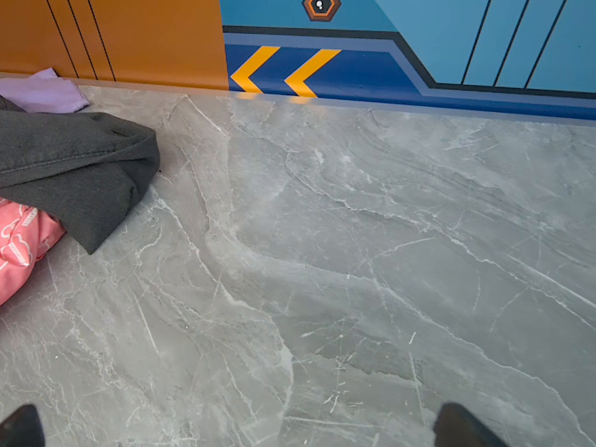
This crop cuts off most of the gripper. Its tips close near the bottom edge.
Seen from the camera, the dark charcoal-grey garment located at (73, 166) lies at a depth of 383 millimetres.
For alignment with the dark charcoal-grey garment located at (73, 166), the direction of travel is left.
